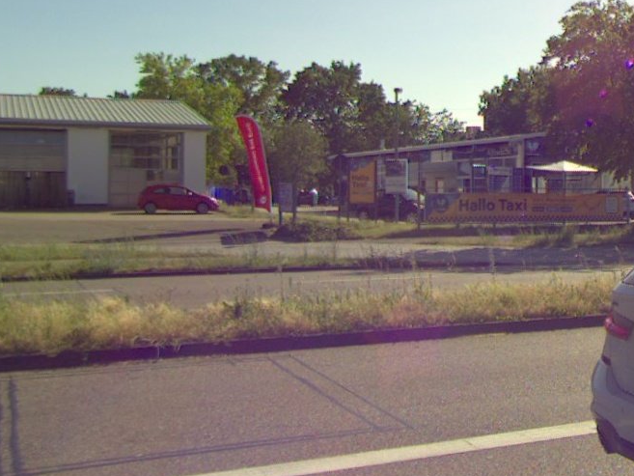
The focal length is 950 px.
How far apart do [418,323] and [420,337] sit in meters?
0.43

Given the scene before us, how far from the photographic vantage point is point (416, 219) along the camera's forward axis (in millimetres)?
33699

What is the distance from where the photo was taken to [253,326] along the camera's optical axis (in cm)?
900

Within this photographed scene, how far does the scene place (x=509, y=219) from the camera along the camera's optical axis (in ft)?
113

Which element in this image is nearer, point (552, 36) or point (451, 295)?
point (451, 295)

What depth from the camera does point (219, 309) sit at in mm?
9271

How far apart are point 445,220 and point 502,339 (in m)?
25.2

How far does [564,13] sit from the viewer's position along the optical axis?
3205cm

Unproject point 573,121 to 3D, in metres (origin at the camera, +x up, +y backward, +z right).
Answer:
(3.52, -29.00, 8.01)

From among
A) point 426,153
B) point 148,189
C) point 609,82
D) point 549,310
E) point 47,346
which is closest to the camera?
point 47,346

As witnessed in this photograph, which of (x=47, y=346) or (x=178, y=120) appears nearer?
(x=47, y=346)

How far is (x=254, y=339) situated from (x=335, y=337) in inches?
27.9

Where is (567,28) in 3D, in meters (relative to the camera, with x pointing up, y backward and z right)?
(7.30, -33.23, 8.99)

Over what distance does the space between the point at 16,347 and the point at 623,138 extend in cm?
2579

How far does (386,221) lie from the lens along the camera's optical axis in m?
33.2

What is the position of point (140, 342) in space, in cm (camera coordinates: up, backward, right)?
(-83, -862, -141)

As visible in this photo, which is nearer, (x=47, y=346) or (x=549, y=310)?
(x=47, y=346)

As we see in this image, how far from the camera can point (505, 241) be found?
91.3 feet

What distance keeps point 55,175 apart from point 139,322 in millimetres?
52629

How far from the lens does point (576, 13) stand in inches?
1177

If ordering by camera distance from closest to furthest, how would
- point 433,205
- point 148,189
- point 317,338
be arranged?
point 317,338 → point 433,205 → point 148,189

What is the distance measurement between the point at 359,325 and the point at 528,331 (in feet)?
5.43

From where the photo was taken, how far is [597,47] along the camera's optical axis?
3238 centimetres
